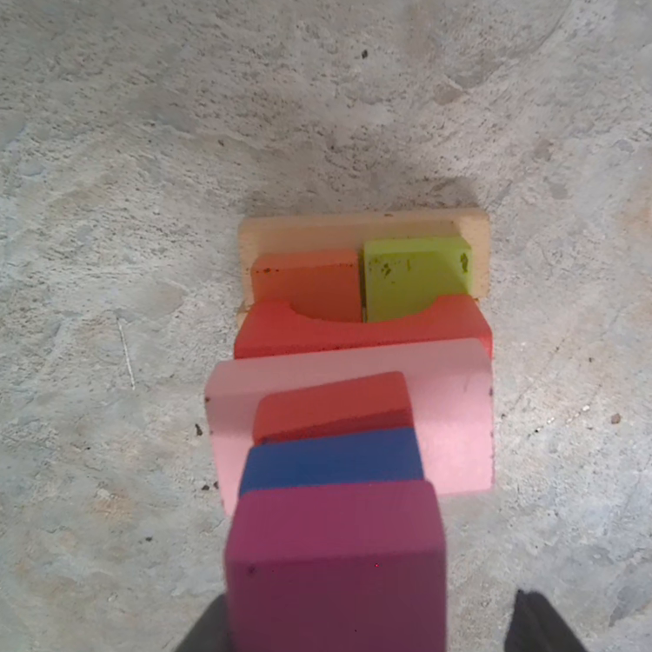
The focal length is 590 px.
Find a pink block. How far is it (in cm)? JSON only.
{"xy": [332, 552], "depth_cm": 7.7}
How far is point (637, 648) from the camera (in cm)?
24.3
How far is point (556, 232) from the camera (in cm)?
18.9
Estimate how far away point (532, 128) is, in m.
0.180
